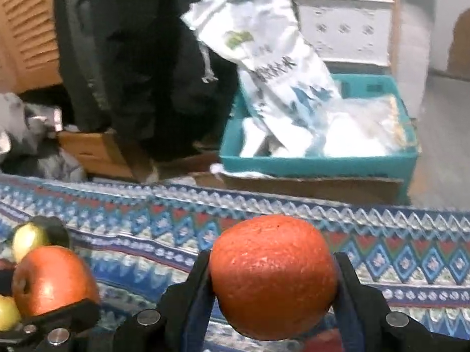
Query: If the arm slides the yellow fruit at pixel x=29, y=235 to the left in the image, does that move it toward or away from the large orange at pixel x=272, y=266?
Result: away from
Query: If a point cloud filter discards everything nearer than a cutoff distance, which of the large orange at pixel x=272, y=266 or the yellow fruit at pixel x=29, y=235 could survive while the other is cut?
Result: the yellow fruit
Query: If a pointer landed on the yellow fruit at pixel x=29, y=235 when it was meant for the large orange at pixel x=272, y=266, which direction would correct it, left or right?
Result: right
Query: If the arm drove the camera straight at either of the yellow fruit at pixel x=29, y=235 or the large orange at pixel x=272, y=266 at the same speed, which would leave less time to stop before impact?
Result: the large orange
